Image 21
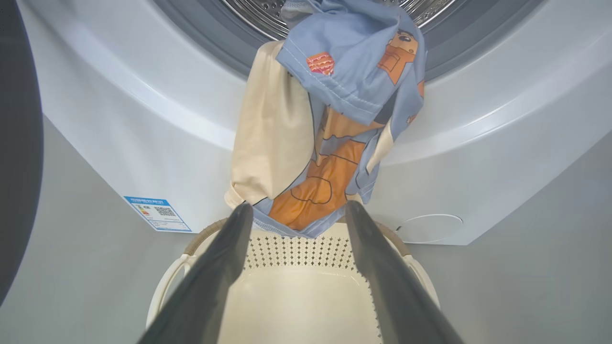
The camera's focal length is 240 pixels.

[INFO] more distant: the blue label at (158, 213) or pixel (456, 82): The blue label at (158, 213)
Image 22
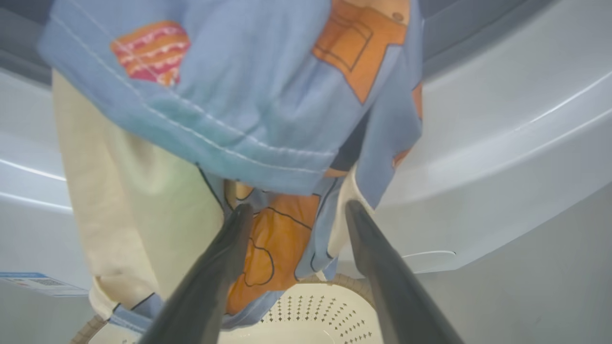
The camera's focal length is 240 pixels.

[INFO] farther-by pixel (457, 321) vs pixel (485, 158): 18.1 centimetres
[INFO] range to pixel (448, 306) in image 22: 34.0 centimetres
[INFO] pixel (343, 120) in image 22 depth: 6.6 centimetres
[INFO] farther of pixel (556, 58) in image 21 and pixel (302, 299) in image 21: Pixel (302, 299) in image 21
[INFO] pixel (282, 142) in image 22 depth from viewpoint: 6.0 centimetres
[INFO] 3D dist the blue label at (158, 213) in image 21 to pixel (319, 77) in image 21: 35.5 centimetres
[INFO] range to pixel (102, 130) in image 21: 24.3 centimetres
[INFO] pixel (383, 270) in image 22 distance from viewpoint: 6.9 centimetres
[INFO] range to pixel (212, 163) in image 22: 6.0 centimetres
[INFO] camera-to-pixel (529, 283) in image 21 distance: 39.2 centimetres
